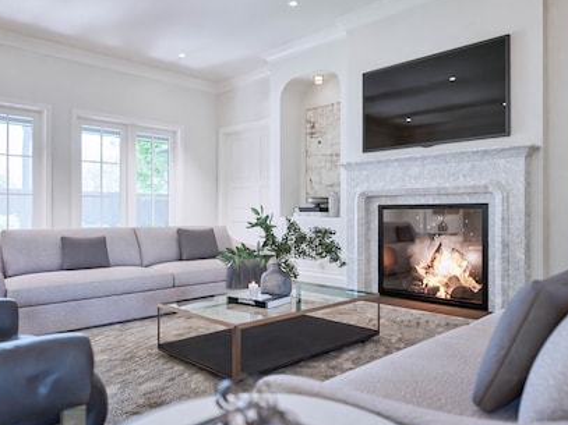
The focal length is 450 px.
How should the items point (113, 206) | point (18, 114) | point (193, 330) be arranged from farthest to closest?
point (113, 206), point (18, 114), point (193, 330)

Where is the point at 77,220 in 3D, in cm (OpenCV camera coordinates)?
(-252, 10, 526)

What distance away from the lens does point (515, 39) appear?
3.73m

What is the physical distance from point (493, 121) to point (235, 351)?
9.59 feet

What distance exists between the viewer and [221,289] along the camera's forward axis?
422cm

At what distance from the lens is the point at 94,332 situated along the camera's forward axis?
3275mm

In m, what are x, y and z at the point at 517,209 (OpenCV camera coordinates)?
(1.82, -0.03, 3.70)

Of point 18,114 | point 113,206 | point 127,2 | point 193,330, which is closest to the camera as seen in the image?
point 193,330

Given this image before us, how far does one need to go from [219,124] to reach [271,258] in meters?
4.27

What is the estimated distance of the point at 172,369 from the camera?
2.53 metres

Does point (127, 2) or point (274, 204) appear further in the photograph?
point (274, 204)

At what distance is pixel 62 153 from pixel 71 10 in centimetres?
171

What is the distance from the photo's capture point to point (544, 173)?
3.63m

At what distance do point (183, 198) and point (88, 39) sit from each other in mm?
2472

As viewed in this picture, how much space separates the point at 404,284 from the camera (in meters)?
4.57

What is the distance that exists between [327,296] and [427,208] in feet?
5.70

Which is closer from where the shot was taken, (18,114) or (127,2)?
(127,2)

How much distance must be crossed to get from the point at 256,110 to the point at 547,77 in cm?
367

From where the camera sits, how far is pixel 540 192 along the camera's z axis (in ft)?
11.9

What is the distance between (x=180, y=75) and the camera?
6300 mm

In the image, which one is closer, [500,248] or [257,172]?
[500,248]

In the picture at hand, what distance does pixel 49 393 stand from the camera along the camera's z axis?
119 cm

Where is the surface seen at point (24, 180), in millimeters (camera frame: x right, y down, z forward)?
(-2978, -367, 4897)
